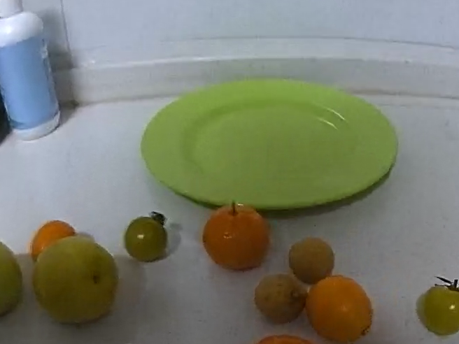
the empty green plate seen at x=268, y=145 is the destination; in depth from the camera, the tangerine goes farther
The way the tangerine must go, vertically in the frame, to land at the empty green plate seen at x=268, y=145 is up.
